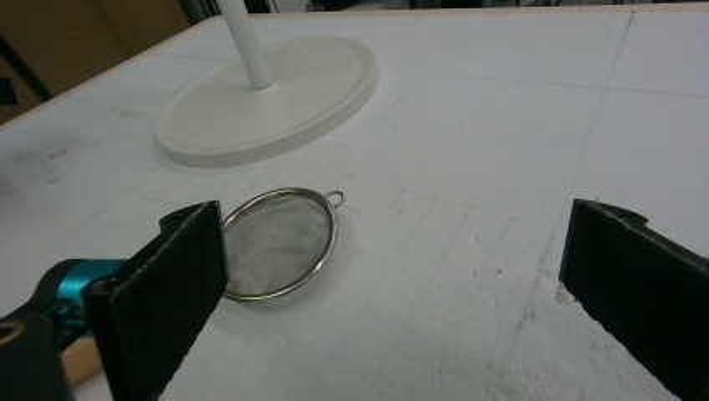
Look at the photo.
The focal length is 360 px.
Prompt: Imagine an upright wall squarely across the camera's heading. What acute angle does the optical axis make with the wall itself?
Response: 48°

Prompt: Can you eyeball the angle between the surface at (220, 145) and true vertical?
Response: 89°

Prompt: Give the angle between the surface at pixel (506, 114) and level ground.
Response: 0°

